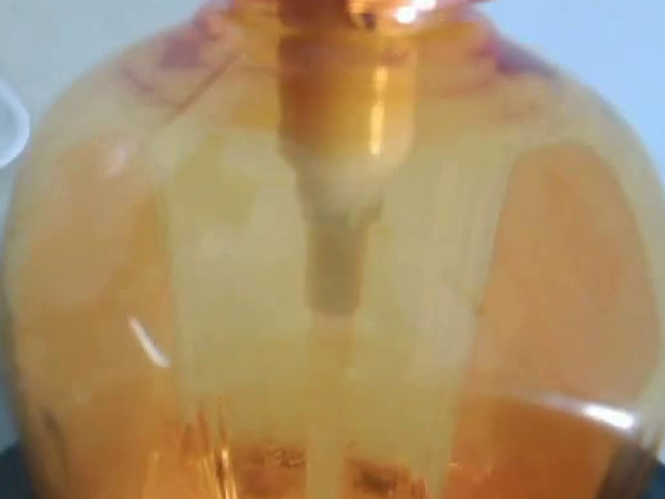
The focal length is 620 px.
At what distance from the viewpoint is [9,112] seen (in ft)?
1.15

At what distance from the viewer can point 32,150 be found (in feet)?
1.15

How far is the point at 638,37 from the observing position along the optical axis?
1.382 feet

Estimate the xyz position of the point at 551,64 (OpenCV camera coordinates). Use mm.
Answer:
(164, -139, 469)

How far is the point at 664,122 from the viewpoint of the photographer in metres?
0.45

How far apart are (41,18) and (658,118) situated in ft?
1.38

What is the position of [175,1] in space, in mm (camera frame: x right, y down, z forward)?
(-111, -176, 446)

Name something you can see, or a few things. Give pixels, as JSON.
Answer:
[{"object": "bottle", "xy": [336, 281]}]

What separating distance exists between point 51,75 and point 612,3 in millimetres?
362

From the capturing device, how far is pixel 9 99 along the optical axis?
0.35 metres

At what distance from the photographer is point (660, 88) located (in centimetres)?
43.2

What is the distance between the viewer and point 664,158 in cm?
45.8

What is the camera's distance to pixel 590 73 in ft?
1.49
